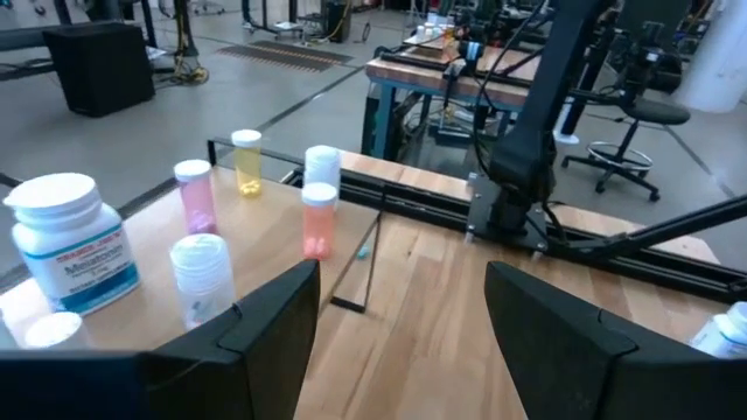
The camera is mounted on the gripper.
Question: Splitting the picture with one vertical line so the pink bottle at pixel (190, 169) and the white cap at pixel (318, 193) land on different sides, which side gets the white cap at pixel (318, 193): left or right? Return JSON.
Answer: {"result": "right"}

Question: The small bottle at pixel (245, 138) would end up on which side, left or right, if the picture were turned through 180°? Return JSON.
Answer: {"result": "right"}

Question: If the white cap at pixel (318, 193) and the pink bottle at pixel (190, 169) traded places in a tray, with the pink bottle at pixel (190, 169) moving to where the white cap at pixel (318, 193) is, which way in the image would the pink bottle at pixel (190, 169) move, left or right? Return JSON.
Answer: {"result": "right"}

